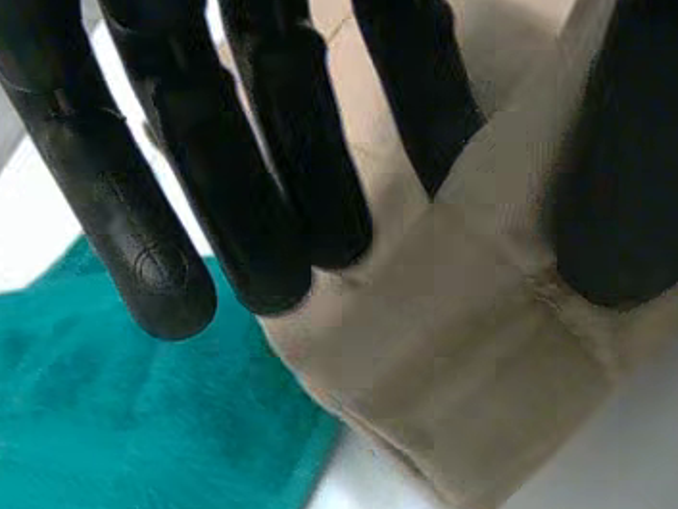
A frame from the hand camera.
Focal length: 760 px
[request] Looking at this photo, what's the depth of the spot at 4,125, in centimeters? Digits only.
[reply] 61.2
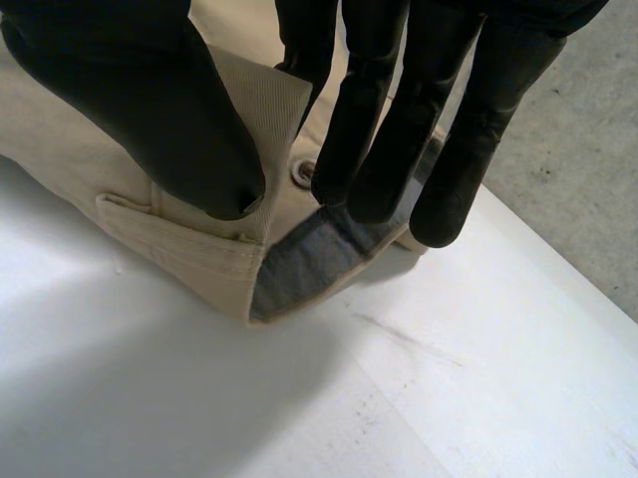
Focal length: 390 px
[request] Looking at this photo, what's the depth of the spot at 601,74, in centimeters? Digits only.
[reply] 54.0
